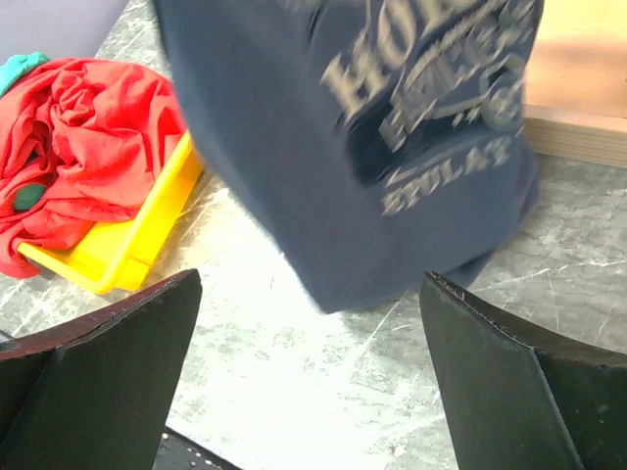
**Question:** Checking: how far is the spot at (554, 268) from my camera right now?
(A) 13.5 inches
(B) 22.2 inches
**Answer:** (A)

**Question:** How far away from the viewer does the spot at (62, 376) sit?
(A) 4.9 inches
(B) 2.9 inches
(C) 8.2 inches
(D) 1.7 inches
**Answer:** (B)

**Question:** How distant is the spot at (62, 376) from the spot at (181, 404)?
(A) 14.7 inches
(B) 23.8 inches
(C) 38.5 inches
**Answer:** (A)

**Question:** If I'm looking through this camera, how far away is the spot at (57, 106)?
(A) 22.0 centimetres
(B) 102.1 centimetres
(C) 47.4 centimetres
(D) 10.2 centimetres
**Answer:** (C)

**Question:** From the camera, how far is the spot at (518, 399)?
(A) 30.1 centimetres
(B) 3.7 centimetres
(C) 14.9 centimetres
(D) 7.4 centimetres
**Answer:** (D)

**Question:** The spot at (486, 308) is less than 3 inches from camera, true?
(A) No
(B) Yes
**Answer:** (A)

